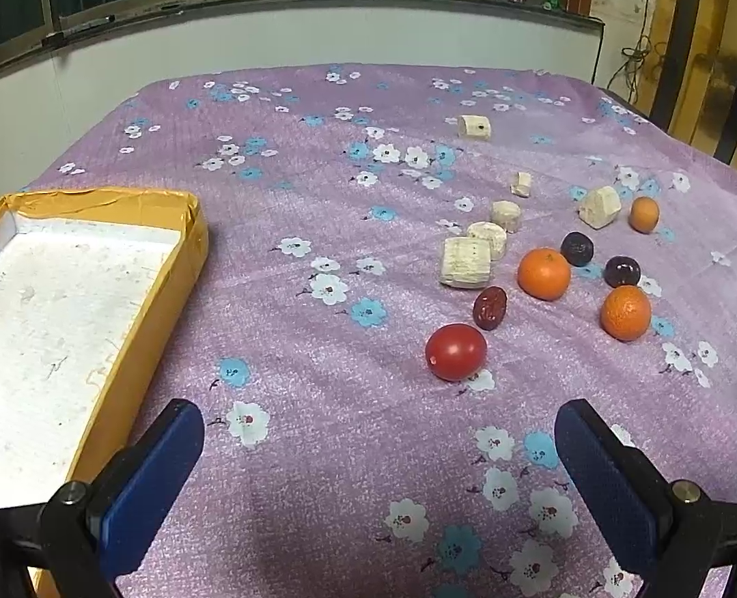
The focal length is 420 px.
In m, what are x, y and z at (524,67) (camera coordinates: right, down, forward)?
(0.505, -0.750, 1.153)

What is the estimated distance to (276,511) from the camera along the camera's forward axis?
15.6cm

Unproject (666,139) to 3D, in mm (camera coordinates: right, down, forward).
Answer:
(380, -199, 411)

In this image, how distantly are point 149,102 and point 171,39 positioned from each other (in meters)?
0.778

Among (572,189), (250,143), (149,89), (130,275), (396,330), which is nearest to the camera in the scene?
(396,330)

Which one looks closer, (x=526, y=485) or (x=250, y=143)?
(x=526, y=485)

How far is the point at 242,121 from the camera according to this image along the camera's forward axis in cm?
43.5

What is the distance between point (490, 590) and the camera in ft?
0.430

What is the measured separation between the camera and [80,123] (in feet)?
3.776

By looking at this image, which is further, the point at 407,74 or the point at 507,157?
the point at 407,74

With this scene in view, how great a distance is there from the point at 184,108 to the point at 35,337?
0.382 m

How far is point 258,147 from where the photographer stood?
39.4 cm

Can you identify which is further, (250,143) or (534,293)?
(250,143)

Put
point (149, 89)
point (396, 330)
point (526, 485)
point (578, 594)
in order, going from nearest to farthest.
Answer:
1. point (578, 594)
2. point (526, 485)
3. point (396, 330)
4. point (149, 89)

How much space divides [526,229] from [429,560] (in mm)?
240

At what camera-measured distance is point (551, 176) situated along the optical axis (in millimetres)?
364

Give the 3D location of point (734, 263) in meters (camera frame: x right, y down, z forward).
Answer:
(0.325, -0.027, 0.269)

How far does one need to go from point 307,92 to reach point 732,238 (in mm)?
546

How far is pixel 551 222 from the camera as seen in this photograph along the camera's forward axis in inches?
12.02

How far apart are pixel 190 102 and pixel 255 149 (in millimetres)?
165

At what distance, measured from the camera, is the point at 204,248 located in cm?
26.5

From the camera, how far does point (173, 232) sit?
274 mm

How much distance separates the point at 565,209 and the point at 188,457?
32.9 centimetres
